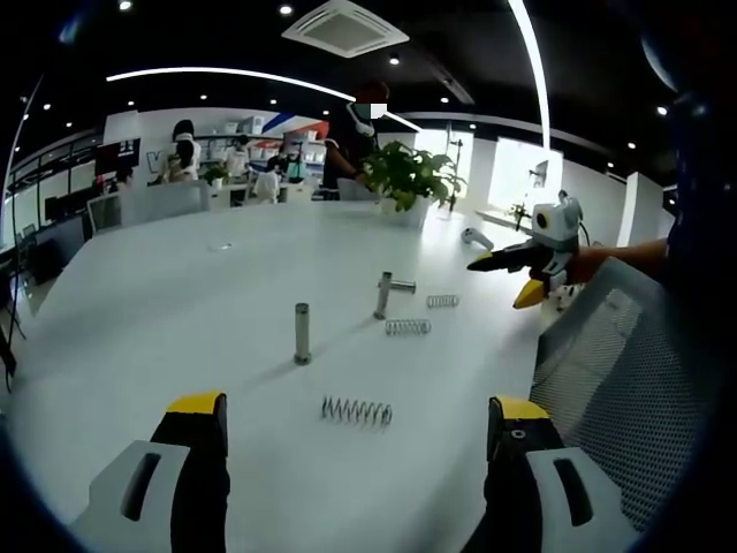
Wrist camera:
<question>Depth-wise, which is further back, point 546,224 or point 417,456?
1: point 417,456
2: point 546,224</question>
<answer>2</answer>
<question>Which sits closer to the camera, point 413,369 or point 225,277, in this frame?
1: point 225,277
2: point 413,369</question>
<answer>2</answer>
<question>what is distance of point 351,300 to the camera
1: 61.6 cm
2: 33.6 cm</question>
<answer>2</answer>
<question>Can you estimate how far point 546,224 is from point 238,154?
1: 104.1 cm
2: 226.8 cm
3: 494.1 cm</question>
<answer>3</answer>
